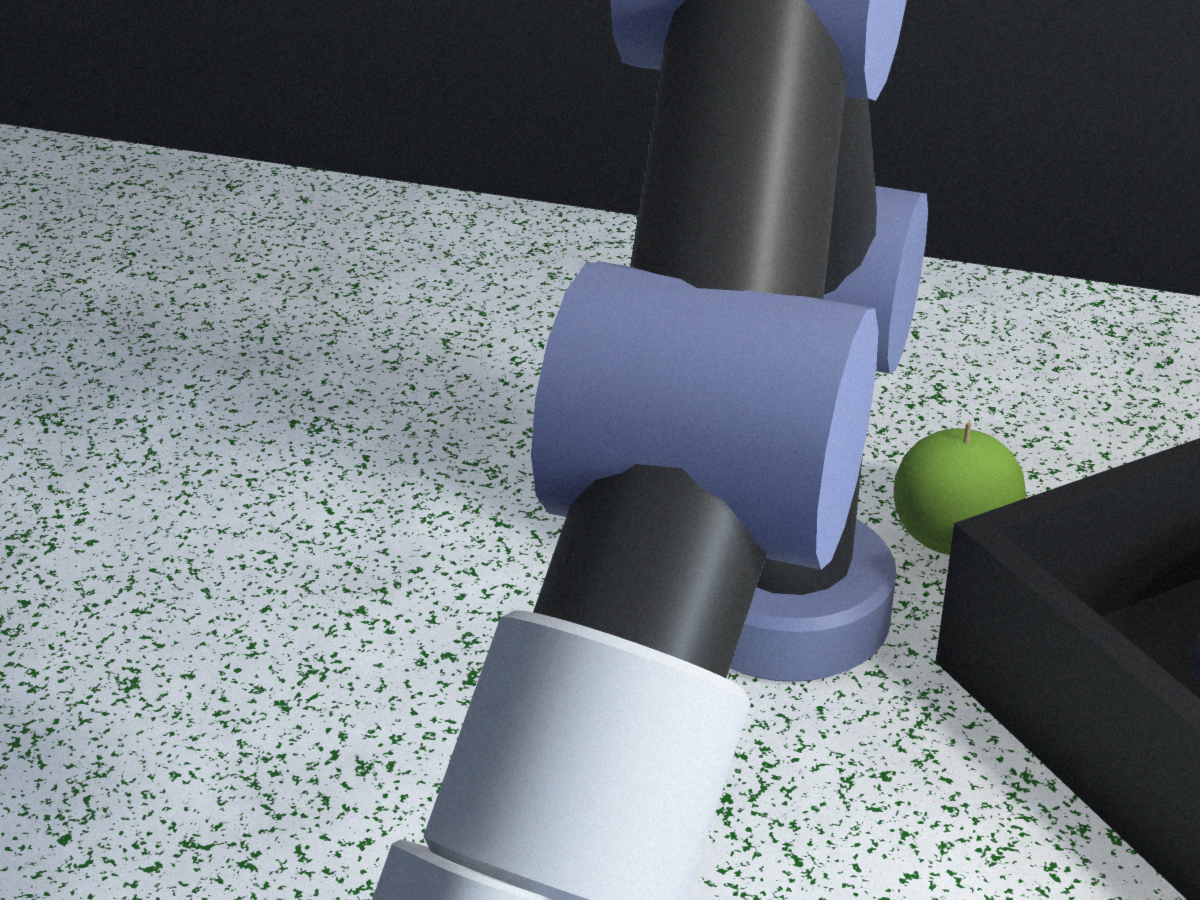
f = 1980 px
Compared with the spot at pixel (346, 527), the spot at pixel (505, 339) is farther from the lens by 5.7 in.
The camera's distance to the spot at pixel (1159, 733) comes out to 28.9 in.
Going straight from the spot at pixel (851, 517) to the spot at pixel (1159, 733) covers 6.5 in.
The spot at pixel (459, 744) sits 20.5 in from the camera.
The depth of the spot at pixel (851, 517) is 33.1 in.
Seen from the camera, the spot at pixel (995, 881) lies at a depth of 29.8 in.
